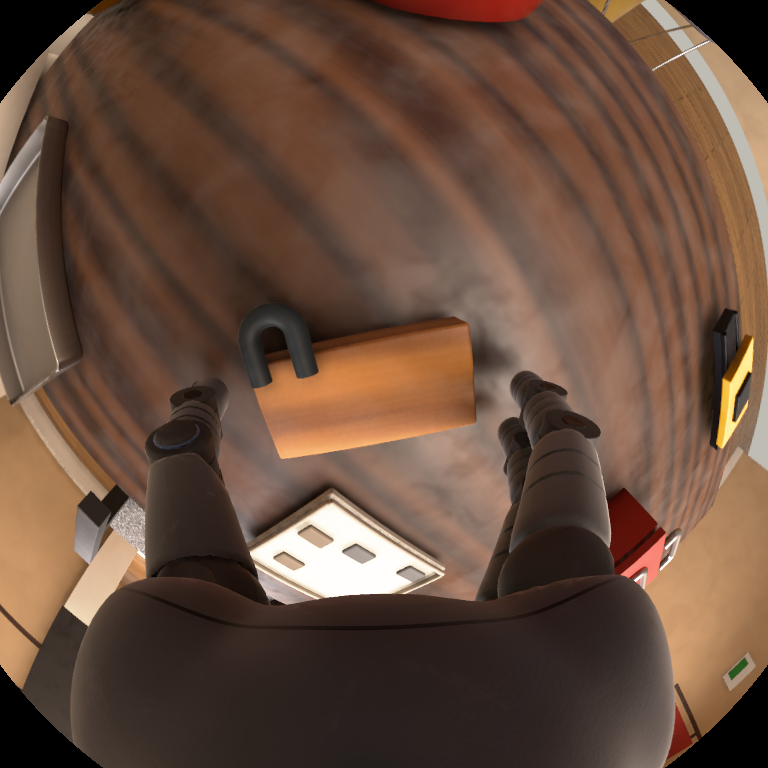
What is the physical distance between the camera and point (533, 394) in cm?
12.2

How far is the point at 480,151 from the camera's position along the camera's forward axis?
126 mm

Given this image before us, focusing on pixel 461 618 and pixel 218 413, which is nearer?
pixel 461 618

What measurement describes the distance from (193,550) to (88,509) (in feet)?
1.965

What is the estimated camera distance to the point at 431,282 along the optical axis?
0.156 metres

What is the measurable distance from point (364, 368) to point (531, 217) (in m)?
0.140

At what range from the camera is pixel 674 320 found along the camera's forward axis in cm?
17.0

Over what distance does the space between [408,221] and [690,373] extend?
1.152 ft

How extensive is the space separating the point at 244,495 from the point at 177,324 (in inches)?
5.61

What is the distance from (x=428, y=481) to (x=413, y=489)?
0.013 meters

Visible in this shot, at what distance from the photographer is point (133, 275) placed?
0.136 meters

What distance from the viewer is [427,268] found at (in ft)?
0.501

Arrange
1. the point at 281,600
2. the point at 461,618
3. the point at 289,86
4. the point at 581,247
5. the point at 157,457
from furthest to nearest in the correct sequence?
1. the point at 281,600
2. the point at 581,247
3. the point at 289,86
4. the point at 157,457
5. the point at 461,618

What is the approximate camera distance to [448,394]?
0.153 metres

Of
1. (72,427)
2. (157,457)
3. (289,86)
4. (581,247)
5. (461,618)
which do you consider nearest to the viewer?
(461,618)

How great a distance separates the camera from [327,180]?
13.1 centimetres

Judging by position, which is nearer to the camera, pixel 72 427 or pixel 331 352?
pixel 331 352

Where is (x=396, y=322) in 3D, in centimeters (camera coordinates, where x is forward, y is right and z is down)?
(16.3, 0.7, -3.6)

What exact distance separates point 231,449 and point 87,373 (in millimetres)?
164

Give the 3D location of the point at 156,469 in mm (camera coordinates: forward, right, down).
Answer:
(65, -69, 26)

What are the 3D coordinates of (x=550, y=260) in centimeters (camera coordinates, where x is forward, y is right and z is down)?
(15.2, 10.8, -8.0)

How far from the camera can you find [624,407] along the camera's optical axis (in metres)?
0.198

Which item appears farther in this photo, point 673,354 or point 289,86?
point 673,354
